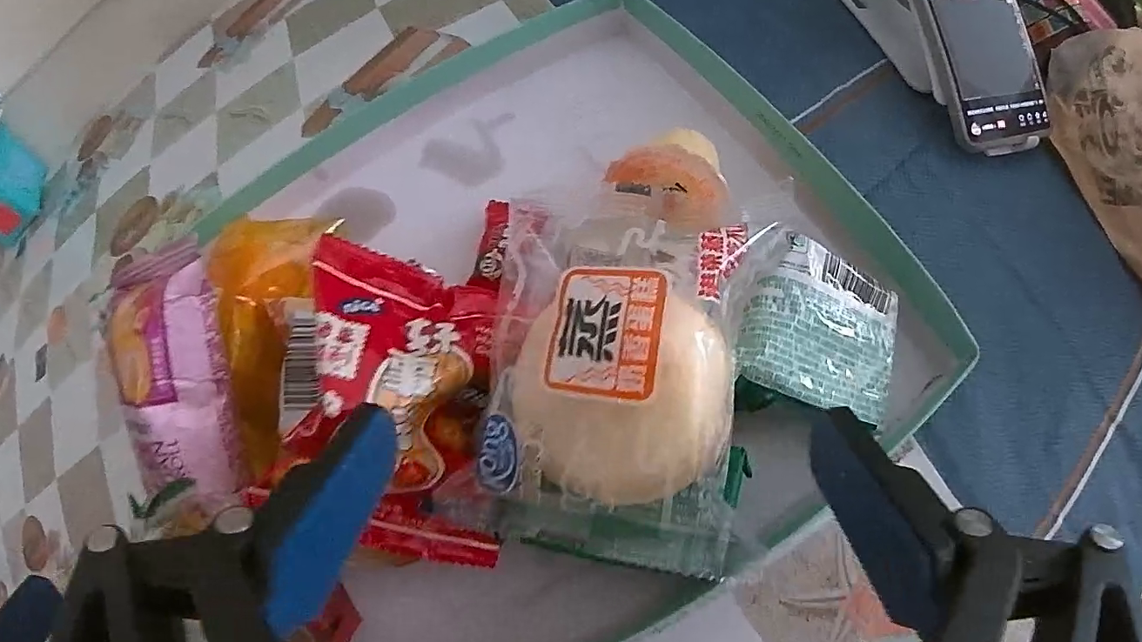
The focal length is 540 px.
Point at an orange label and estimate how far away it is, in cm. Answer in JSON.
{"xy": [620, 390], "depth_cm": 11.3}
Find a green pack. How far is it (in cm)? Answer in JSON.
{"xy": [820, 338], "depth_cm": 14.8}
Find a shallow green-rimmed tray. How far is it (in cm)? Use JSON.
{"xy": [854, 205], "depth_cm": 18.1}
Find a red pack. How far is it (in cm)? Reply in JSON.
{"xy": [388, 348], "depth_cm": 12.8}
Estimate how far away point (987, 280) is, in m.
0.189
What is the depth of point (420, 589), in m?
0.157
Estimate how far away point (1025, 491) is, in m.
0.147
